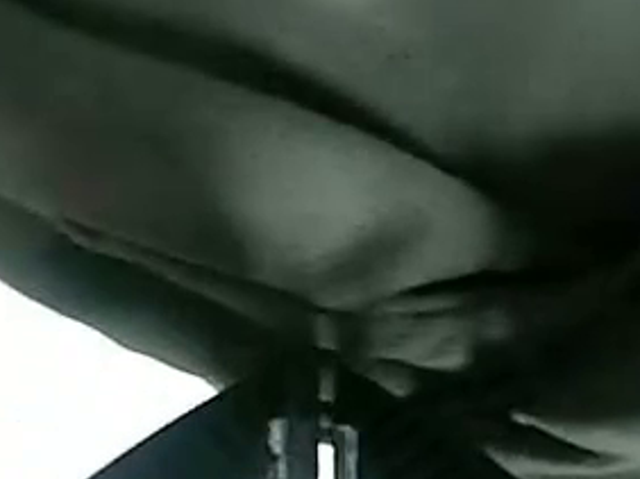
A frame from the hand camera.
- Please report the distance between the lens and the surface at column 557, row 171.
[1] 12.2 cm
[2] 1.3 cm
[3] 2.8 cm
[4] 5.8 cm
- 1
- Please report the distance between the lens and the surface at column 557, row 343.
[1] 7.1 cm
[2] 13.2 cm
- 2
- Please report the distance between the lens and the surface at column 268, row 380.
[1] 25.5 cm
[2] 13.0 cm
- 2
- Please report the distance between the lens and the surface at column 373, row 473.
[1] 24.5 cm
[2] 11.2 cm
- 2
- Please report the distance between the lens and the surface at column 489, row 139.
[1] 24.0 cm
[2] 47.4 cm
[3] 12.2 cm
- 3
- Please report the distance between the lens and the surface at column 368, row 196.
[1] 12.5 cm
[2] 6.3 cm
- 1
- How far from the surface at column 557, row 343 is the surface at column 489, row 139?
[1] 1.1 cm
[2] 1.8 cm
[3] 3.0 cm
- 3
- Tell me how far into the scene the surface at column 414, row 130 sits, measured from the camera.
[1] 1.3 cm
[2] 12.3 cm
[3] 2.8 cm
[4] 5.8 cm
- 2
